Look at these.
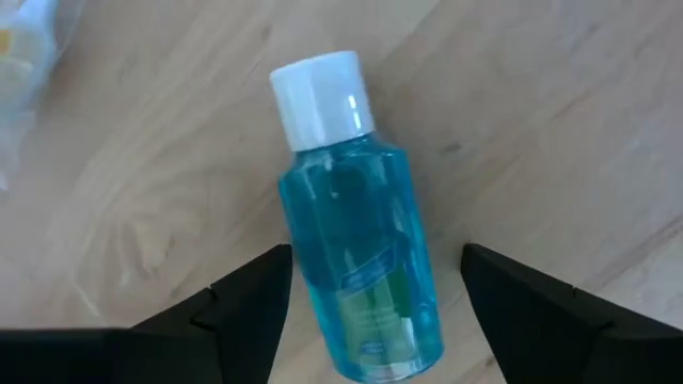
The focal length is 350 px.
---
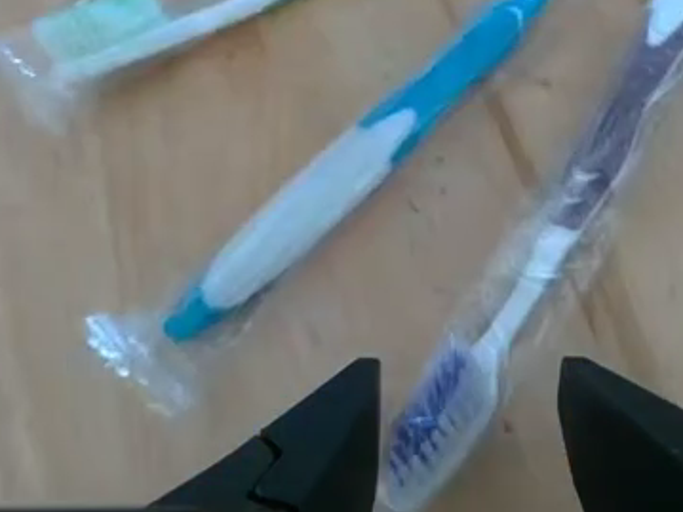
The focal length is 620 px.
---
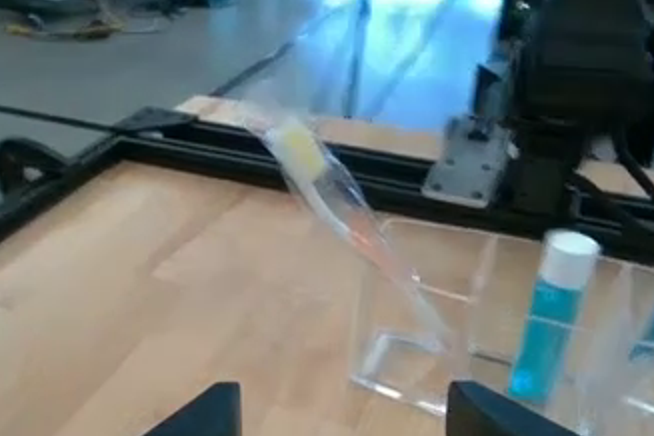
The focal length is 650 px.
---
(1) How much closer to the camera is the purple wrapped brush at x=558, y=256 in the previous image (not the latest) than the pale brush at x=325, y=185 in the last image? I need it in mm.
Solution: 154
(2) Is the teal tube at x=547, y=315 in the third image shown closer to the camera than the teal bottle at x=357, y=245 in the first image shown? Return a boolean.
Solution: false
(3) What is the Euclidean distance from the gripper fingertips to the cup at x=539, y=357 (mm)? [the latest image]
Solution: 257
